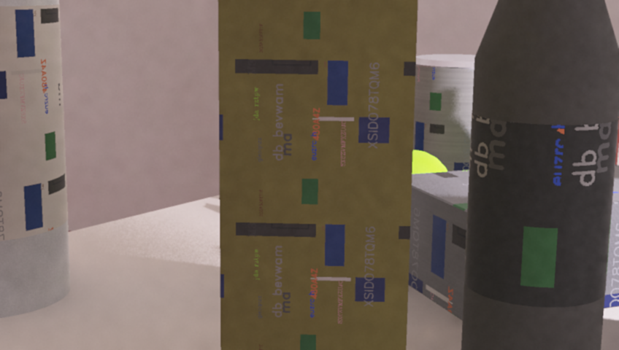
Q: Would you say the surface at column 266, row 316 lies more than 0.2 m from where the camera is? (yes/no)
A: Yes.
Q: checking depth order, the surface at column 409, row 219 or the surface at column 474, row 28 nearer the camera?
A: surface at column 409, row 219
Q: Give me the range from the camera to the surface at column 312, row 170. Measure in metres.
A: 0.338
Q: Between the surface at column 339, row 197 and the surface at column 454, row 314, which is nearer the lens?
A: surface at column 339, row 197
